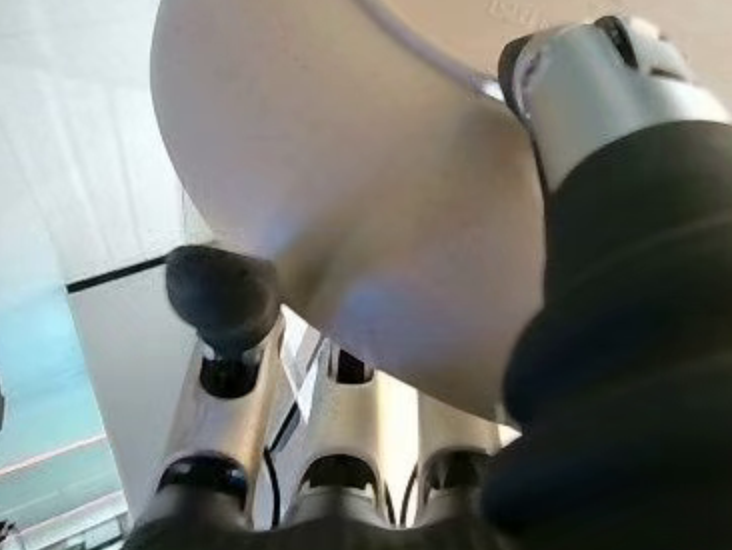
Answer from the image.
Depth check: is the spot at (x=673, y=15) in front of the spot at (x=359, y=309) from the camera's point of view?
no
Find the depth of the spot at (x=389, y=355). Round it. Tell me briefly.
The depth is 4 inches.
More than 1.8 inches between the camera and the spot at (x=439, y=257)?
yes
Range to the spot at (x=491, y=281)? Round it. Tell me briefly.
Looks like 4 inches.
